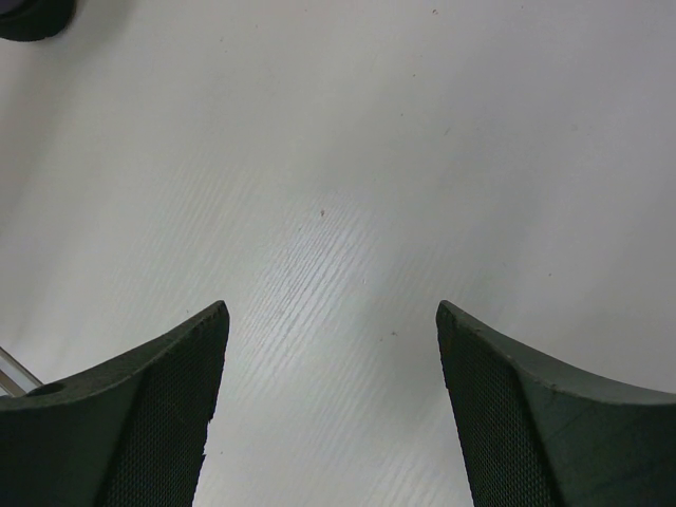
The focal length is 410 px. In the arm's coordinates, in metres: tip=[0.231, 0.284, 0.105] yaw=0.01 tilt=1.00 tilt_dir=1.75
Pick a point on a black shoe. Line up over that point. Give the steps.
Black shoe: at (36, 20)
Where the gripper would land: (372, 307)
Error right in the image ≈ -0.240 m
Error up in the image ≈ 0.207 m
Image right, in the arm's axes = (cos(yaw), sin(yaw)) = (cos(0.01), sin(0.01)) = (1.000, 0.010)
Image up, in the arm's axes = (-sin(yaw), cos(yaw)) = (-0.010, 1.000)
Move = error right · image right + error up · image up = -0.240 · (1.000, 0.010) + 0.207 · (-0.010, 1.000) = (-0.242, 0.205) m
Goal = tip + move = (0.231, 0.284) + (-0.242, 0.205) = (-0.011, 0.489) m
Length of the move = √((-0.242)² + 0.205²) = 0.317 m
Lined up to begin with (within 0.02 m)? 0.317 ≥ 0.02, so no
